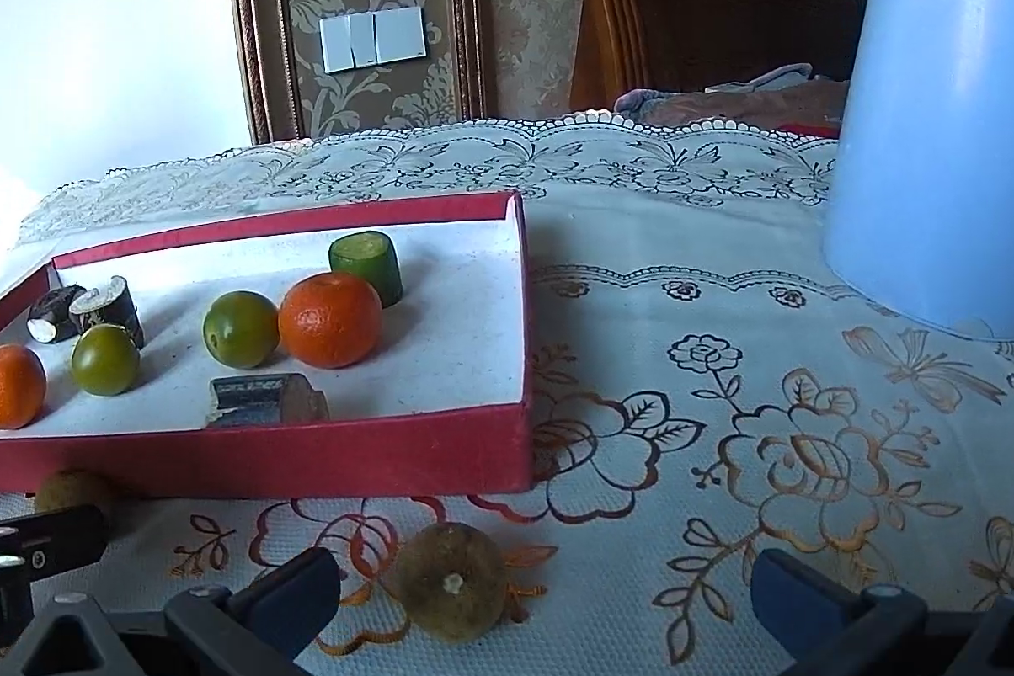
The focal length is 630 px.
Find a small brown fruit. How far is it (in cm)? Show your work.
Pixel: (448, 575)
Edges: (410, 539), (494, 623)
Apparent size = √((494 - 410)² + (623 - 539)²) = 119 px
Physical size ≈ 2.9 cm
Distance from the camera = focal length × physical size / apparent size = 630 × 2.9 / 119 = 15.4 cm
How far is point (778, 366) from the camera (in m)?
0.240
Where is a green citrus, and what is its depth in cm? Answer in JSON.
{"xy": [242, 321], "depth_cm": 23.4}
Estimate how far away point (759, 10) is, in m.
1.241
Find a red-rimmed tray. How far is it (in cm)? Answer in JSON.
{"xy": [453, 419], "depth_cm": 17.0}
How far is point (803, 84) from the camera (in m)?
1.226
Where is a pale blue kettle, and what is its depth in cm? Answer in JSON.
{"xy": [963, 188], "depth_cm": 23.6}
